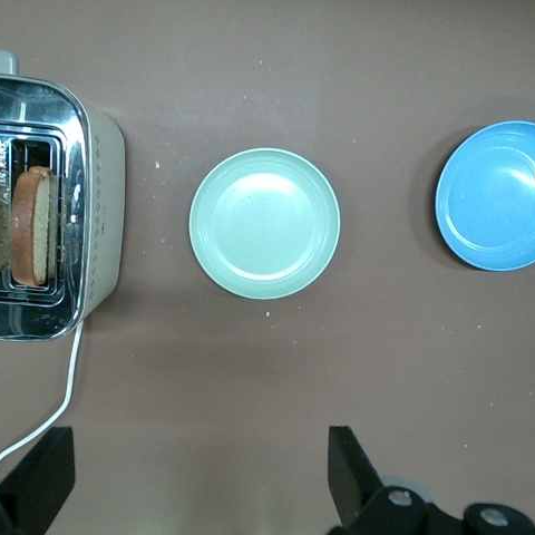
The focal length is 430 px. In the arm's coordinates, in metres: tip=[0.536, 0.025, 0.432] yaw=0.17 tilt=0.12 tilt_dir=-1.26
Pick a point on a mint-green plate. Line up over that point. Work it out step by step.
Mint-green plate: at (264, 217)
Where the gripper would land: (216, 253)
Error right in the image: about 0.067 m
Error up in the image: about 0.045 m
Image right, in the arm's axes = (cos(yaw), sin(yaw)) = (cos(0.17), sin(0.17)) = (0.986, 0.169)
Image up, in the arm's axes = (-sin(yaw), cos(yaw)) = (-0.169, 0.986)
Move = error right * image right + error up * image up = 0.067 * (0.986, 0.169) + 0.045 * (-0.169, 0.986) = (0.058, 0.056) m
New position = tip + move = (0.536, 0.025) + (0.058, 0.056) = (0.594, 0.081) m
Distance to move = sqrt(0.058^2 + 0.056^2) = 0.081 m
Lined up before moving (within 0.02 m)? 0.081 >= 0.02, so no
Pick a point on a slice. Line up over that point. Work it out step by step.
Slice: at (33, 194)
Where the gripper would land: (216, 253)
Error right in the image: about -0.147 m
Error up in the image: about 0.088 m
Image right, in the arm's axes = (cos(yaw), sin(yaw)) = (cos(0.17), sin(0.17)) = (0.986, 0.169)
Image up, in the arm's axes = (-sin(yaw), cos(yaw)) = (-0.169, 0.986)
Move = error right * image right + error up * image up = -0.147 * (0.986, 0.169) + 0.088 * (-0.169, 0.986) = (-0.160, 0.062) m
New position = tip + move = (0.536, 0.025) + (-0.160, 0.062) = (0.376, 0.087) m
Distance to move = sqrt((-0.160)^2 + 0.062^2) = 0.172 m
Lined up before moving (within 0.02 m)? 0.172 >= 0.02, so no
